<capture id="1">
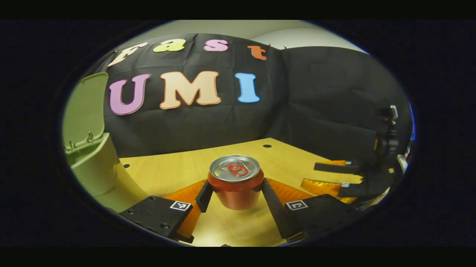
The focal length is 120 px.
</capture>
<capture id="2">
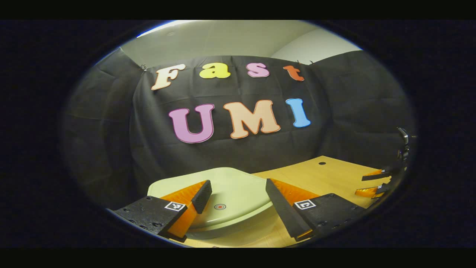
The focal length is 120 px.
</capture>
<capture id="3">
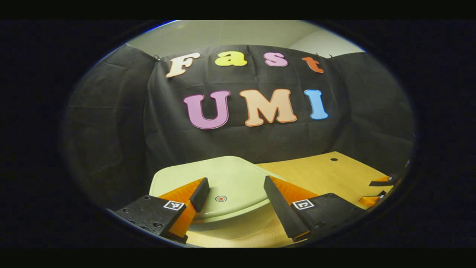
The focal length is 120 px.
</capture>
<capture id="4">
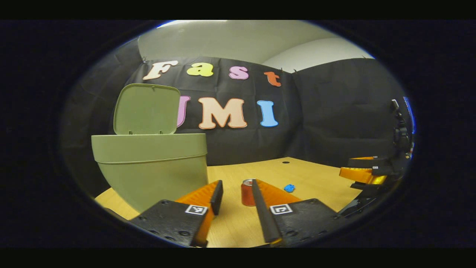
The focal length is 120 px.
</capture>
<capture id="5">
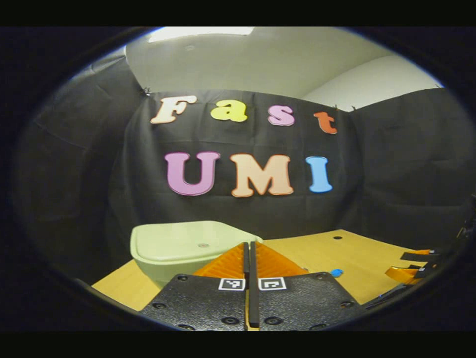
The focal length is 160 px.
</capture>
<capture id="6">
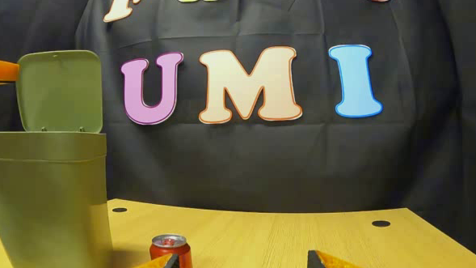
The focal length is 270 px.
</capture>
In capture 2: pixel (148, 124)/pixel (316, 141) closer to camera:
pixel (148, 124)
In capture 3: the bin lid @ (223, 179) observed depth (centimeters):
18.5
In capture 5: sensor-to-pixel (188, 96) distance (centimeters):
95.7
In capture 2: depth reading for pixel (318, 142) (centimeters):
80.5
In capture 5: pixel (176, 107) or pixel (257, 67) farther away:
pixel (257, 67)
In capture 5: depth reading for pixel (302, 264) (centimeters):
51.9
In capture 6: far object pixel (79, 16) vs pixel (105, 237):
pixel (79, 16)
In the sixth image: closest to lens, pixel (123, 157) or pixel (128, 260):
pixel (128, 260)
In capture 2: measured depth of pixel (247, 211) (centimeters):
10.8
